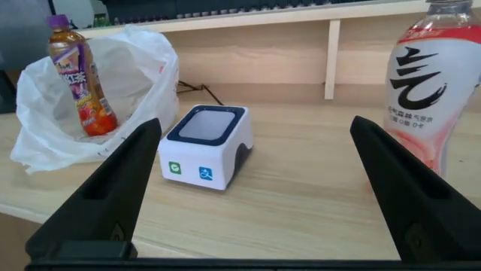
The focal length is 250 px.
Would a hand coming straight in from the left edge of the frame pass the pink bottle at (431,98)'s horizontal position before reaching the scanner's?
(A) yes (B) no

B

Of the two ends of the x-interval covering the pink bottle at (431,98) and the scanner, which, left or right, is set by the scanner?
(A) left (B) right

A

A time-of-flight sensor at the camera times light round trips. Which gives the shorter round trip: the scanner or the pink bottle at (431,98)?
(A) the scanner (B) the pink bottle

B

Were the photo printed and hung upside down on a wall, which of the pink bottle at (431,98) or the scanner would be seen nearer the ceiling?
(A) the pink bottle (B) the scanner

B

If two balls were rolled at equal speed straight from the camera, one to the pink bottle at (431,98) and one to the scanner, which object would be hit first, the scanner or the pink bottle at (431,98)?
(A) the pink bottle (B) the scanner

A

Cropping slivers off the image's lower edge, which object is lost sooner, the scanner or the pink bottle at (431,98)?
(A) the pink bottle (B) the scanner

B

